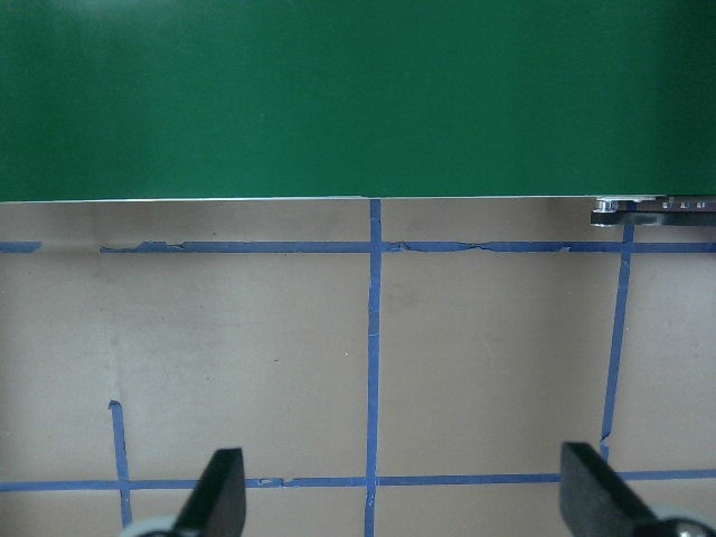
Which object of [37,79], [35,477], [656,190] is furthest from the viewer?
[35,477]

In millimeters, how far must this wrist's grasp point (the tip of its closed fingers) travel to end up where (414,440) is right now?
377

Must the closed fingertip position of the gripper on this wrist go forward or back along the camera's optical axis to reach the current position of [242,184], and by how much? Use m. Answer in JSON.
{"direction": "forward", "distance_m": 0.231}

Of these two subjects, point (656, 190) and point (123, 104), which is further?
point (656, 190)

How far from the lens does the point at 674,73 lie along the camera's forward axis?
390 mm

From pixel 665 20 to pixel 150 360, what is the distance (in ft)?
1.686

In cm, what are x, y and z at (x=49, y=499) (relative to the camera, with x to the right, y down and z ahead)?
(-30.8, 22.9, 51.2)

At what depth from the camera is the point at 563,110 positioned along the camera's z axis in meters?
0.393

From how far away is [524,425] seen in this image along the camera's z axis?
0.520 m

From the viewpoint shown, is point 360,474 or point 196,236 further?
point 360,474

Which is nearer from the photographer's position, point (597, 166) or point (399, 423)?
point (597, 166)

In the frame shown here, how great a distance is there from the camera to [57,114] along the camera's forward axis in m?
0.378

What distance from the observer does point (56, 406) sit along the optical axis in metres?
0.494

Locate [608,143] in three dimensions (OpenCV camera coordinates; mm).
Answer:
(189, -96, 398)

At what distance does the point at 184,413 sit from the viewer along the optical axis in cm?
50.1

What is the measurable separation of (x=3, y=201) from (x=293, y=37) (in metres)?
0.247

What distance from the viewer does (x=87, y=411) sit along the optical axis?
1.628 ft

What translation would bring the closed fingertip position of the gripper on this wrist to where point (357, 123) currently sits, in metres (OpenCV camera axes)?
(-0.014, -0.166, 0.229)

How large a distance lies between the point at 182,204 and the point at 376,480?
328 mm

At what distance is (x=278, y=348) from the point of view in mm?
493

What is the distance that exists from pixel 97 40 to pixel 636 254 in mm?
488

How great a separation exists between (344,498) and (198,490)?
0.444m

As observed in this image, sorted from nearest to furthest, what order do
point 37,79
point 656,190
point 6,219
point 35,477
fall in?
1. point 37,79
2. point 656,190
3. point 6,219
4. point 35,477

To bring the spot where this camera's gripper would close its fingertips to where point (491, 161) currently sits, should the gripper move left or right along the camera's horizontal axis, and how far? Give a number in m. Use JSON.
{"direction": "right", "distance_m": 0.088}

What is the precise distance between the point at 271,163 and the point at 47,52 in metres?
0.176

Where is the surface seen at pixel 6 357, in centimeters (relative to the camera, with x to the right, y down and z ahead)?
(-33.0, 8.3, 48.3)

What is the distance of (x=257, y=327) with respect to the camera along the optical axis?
0.488 meters
